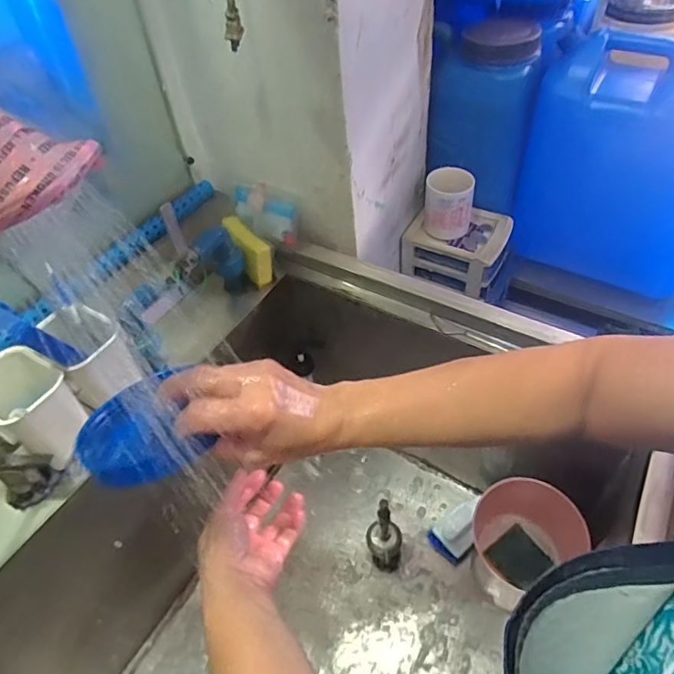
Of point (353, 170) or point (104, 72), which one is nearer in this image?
point (353, 170)

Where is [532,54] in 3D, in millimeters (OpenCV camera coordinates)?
(308, -444, 758)

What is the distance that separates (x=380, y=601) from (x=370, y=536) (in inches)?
4.42

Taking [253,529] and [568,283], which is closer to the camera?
[253,529]

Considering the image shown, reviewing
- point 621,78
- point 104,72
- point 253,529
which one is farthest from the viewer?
point 621,78

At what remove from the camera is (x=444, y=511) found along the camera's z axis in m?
0.888

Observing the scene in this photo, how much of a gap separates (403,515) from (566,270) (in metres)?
0.573

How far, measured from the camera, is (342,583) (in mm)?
838

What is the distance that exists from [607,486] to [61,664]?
849mm

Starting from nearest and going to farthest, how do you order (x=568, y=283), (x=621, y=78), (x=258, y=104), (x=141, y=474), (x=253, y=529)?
(x=141, y=474)
(x=253, y=529)
(x=258, y=104)
(x=621, y=78)
(x=568, y=283)

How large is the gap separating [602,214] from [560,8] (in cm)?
37.8

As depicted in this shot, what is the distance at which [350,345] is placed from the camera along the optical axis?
0.797 m

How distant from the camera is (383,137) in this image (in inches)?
27.28

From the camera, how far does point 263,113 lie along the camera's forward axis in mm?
642

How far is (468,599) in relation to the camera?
810mm

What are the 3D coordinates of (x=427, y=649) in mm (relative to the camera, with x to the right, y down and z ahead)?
(136, 461, 776)

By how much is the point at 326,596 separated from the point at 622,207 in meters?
0.858

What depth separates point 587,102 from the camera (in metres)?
0.786

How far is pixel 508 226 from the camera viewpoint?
0.880 metres

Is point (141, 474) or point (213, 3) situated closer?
point (141, 474)

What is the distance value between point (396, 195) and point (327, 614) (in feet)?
2.184

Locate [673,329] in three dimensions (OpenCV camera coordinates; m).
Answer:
(0.628, -0.015, 0.918)

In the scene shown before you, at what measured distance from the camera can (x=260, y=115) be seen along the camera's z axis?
648mm
